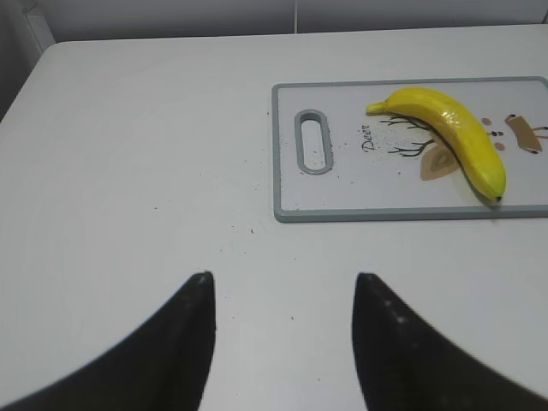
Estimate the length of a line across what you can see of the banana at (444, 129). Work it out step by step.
Actual span ≈ 16.0 cm
Opposite edges: (392, 93), (505, 172)
Span in pixels = √((505 - 392)² + (172 - 93)²) = 138 px
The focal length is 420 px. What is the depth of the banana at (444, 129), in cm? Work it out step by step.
Depth = focal length · actual span / span in pixels = 420 · 16.0 / 138 = 48.7 cm
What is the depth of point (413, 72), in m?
0.579
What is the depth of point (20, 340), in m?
0.349
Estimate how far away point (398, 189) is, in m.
0.436
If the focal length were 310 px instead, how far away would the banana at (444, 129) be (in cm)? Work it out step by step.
Depth = focal length · actual span / span in pixels = 310 · 16.0 / 138 = 35.9 cm
